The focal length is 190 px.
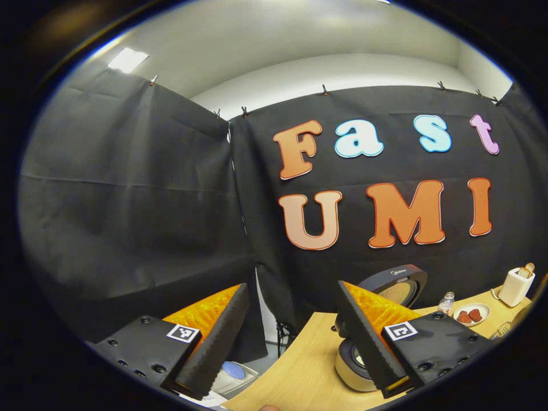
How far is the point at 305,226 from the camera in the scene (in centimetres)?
88.1

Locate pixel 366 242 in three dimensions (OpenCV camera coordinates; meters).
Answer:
(0.404, 0.186, 0.715)

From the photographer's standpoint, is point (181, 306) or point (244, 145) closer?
point (181, 306)

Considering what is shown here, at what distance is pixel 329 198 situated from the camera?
2.649 feet

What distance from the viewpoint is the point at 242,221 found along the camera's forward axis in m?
1.036

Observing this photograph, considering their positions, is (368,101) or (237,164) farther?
(237,164)

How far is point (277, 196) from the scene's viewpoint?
0.972m

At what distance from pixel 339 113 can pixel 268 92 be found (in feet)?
1.883

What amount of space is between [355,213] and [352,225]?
0.206 feet

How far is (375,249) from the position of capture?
692 mm

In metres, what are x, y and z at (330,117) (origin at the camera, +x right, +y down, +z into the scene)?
(0.292, -0.529, 0.828)

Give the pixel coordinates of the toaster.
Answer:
[516,285]

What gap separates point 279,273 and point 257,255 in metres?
0.178

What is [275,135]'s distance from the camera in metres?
0.978

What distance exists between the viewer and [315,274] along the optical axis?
86.5 cm

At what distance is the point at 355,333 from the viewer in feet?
0.257

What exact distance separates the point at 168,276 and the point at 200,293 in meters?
0.170

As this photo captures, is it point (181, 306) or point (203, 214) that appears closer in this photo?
point (181, 306)
